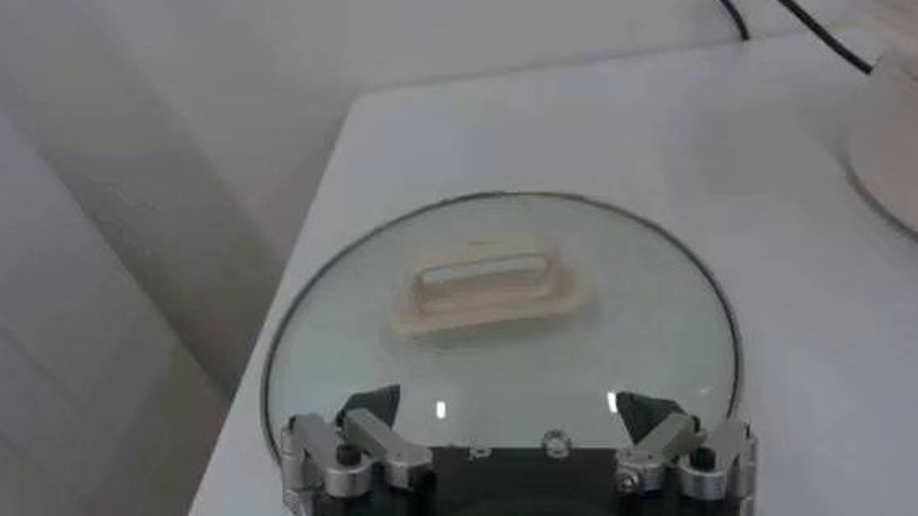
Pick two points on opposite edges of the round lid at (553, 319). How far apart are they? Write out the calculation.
True size ≈ 27.9 cm
Endpoints: (281, 322), (730, 318)
Apparent size = √((730 - 281)² + (322 - 318)²) = 449 px
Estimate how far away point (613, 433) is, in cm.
27.2
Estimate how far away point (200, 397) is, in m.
0.73
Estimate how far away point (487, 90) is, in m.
0.60
